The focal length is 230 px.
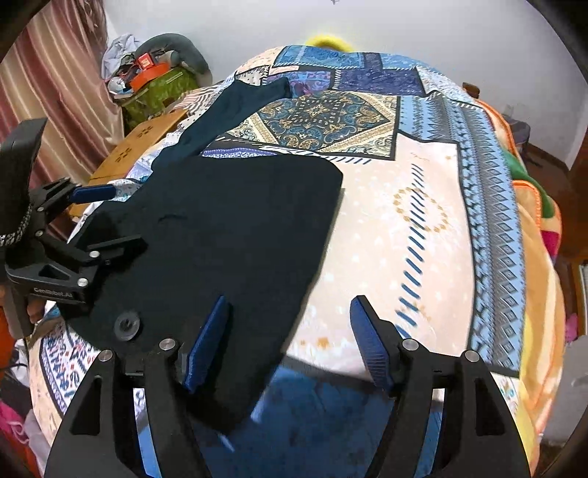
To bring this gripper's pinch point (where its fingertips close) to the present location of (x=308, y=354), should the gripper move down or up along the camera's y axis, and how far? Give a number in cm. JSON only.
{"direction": "down", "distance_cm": 2.1}

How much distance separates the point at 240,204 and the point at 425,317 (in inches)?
5.93

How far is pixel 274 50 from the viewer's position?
1.758ft

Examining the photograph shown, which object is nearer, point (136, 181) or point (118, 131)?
point (136, 181)

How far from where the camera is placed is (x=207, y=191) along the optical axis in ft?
0.610

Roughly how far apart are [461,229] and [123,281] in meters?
0.282

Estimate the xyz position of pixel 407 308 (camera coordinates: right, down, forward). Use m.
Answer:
(0.071, 0.038, 0.117)

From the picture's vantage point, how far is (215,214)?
0.167 meters

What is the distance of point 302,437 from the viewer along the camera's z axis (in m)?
0.075

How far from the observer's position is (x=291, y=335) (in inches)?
4.60

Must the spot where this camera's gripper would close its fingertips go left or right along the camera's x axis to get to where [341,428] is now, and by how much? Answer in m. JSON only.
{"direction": "right", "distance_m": 0.024}

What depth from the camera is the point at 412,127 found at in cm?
25.2

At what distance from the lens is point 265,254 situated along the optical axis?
141 mm

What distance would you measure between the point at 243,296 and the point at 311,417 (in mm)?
75

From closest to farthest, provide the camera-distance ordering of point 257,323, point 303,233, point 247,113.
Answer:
1. point 257,323
2. point 303,233
3. point 247,113

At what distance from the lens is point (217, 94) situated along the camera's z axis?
539 mm

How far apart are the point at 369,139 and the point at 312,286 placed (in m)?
0.218

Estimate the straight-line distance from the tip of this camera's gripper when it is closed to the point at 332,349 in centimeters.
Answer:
3.6

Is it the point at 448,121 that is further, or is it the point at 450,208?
the point at 448,121

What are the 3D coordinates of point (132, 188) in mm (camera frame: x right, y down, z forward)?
(-321, -116, 385)

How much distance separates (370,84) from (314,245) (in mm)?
433

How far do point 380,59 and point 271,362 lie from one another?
0.679m

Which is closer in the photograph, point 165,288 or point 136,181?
point 165,288

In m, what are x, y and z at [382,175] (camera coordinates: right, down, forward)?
(0.094, -0.067, 0.204)

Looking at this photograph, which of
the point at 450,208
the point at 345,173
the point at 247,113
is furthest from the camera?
the point at 247,113

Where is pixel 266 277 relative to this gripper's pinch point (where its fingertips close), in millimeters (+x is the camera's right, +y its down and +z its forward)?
(-13, -17, 3)

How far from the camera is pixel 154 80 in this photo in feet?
3.222
